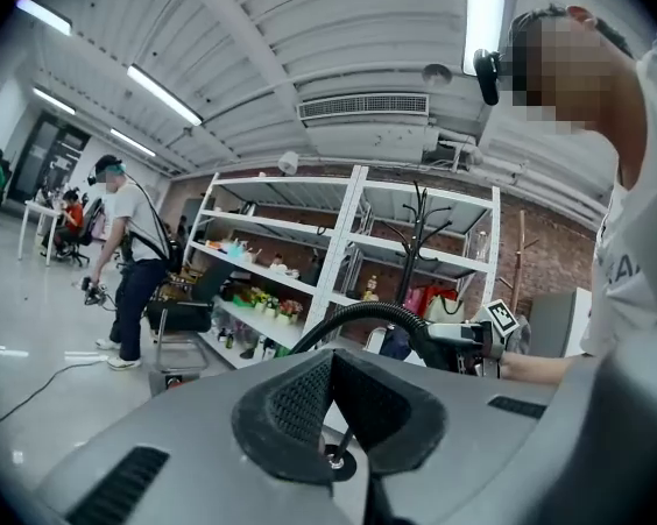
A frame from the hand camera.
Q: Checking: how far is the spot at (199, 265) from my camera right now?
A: I'd say 2.669 meters.
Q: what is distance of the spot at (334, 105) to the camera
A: 1.370 meters, roughly.
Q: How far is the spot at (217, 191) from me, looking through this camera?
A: Around 2.801 meters.
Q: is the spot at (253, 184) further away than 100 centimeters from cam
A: yep
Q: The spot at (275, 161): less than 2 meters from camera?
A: nope
